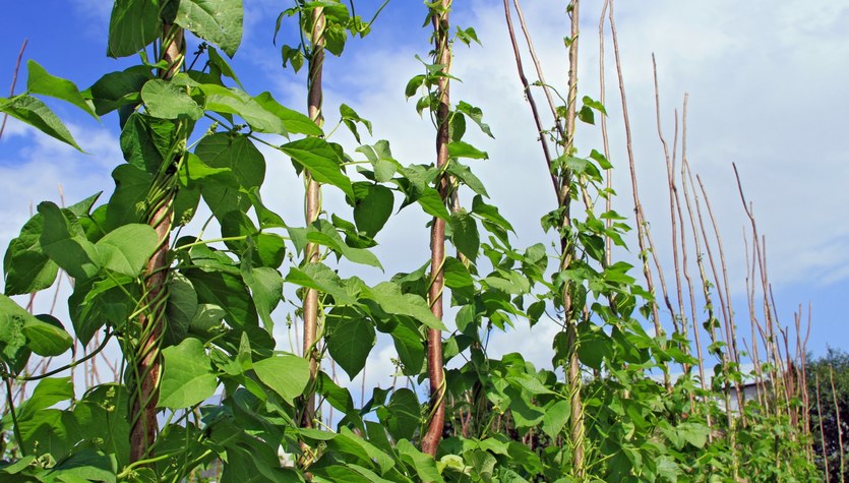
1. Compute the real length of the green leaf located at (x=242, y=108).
Around 0.11m, longest side.
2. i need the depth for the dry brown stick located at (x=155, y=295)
The camera is 1.29m from the dry brown stick located at (x=155, y=295).
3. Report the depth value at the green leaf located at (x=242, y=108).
1.25m from the camera.
